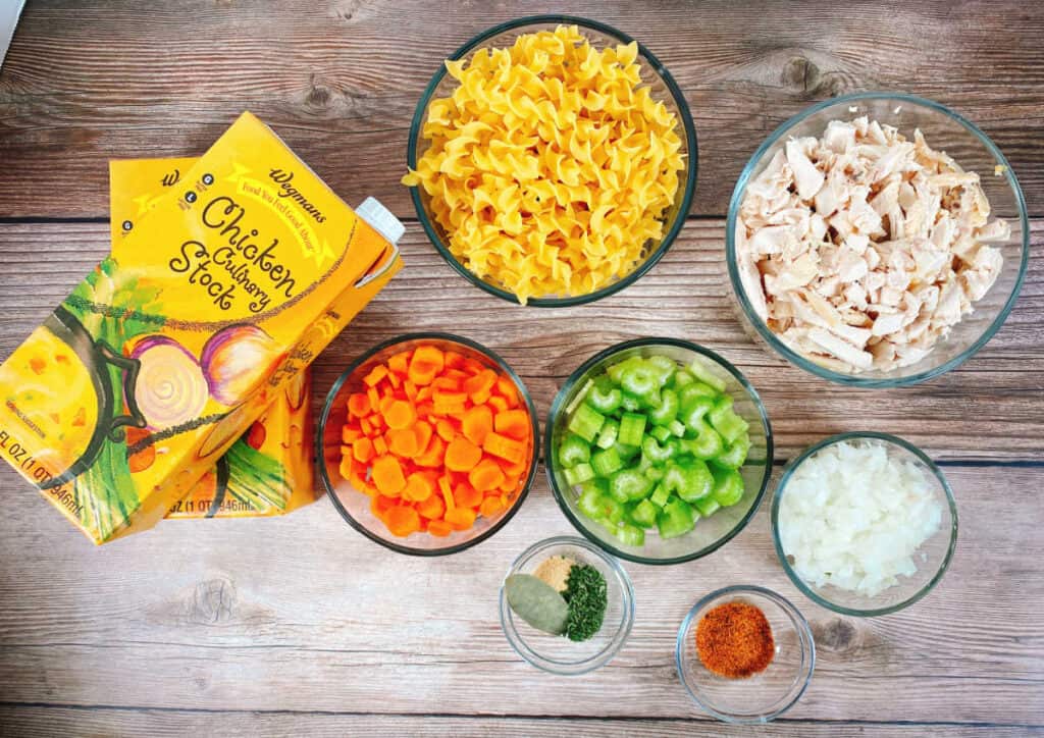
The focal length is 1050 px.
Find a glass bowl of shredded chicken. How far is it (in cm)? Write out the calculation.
Pixel: (876, 240)
Opposite edges: (726, 262), (1027, 216)
Size in the image = sqrt((1027 - 726)**2 + (262 - 216)**2) = 304 px
True size ~ 16.6 cm
Depth = focal length * true size / size in the image = 1050 * 16.6 / 304 = 57.3 cm
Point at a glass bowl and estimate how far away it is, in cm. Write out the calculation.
Pixel: (970, 159)
Opposite edges: (862, 94), (949, 370)
Size in the image = sqrt((949 - 862)**2 + (370 - 94)**2) = 289 px
True size ~ 16.3 cm
Depth = focal length * true size / size in the image = 1050 * 16.3 / 289 = 59.2 cm
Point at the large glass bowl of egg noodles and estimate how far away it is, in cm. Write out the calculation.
Pixel: (552, 160)
Opposite edges: (536, 306), (568, 15)
Size in the image = sqrt((568 - 536)**2 + (306 - 15)**2) = 293 px
True size ~ 15.5 cm
Depth = focal length * true size / size in the image = 1050 * 15.5 / 293 = 55.5 cm
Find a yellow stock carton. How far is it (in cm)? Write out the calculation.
Pixel: (271, 434)
Opposite edges: (131, 159), (277, 513)
Size in the image = sqrt((277 - 131)**2 + (513 - 159)**2) = 383 px
True size ~ 21.6 cm
Depth = focal length * true size / size in the image = 1050 * 21.6 / 383 = 59.2 cm
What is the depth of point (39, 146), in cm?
65.6
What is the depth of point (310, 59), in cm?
64.9
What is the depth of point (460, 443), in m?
0.590
